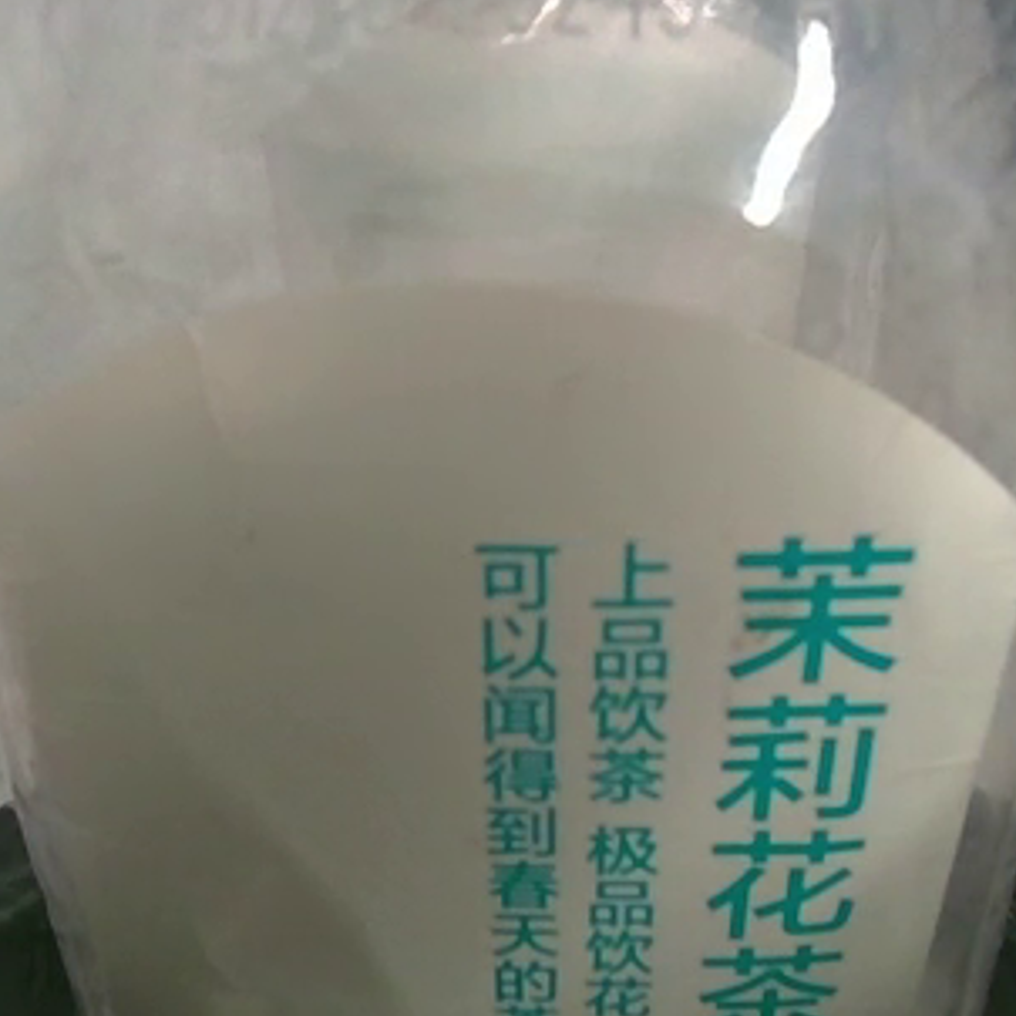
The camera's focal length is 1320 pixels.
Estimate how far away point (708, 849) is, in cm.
6.7
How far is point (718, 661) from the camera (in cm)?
6.2
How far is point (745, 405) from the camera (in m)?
0.057
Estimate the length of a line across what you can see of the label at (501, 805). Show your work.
Physical span ≈ 5.2 cm
Opposite edges: (25, 805), (967, 805)
Apparent span = 967 − 25 = 942 px
